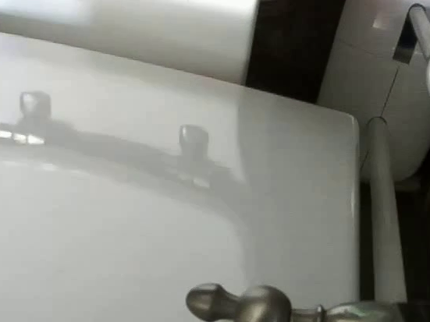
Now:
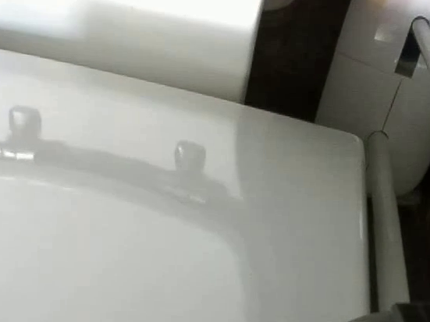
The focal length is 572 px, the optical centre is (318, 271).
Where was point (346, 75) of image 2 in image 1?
[346, 63]
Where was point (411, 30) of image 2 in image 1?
[408, 17]
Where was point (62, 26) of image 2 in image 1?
[71, 13]
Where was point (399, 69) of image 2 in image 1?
[396, 56]
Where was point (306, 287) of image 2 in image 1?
[300, 247]
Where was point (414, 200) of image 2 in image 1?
[413, 186]
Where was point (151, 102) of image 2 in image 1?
[155, 84]
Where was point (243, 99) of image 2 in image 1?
[244, 83]
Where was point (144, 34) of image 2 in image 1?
[149, 21]
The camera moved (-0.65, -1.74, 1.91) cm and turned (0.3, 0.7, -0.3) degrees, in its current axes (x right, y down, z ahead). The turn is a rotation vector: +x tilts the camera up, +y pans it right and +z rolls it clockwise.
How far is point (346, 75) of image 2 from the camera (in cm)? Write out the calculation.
Same point in image 1: (346, 63)
Lens distortion: small
Corrected for the turn = (346, 63) rotated by (-0.3, -0.7, 0.3) degrees = (340, 67)
Disparity in y = 67 - 75 = -8 px, too small to triangulate
Depth by eye ≈ 68.5 cm
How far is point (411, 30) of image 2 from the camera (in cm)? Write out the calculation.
Same point in image 1: (408, 17)
Lens distortion: small
Corrected for the turn = (408, 17) rotated by (-0.3, -0.7, 0.3) degrees = (402, 21)
Disparity in x = 402 - 411 = -9 px, too small to triangulate
Depth by eye ≈ 64.2 cm
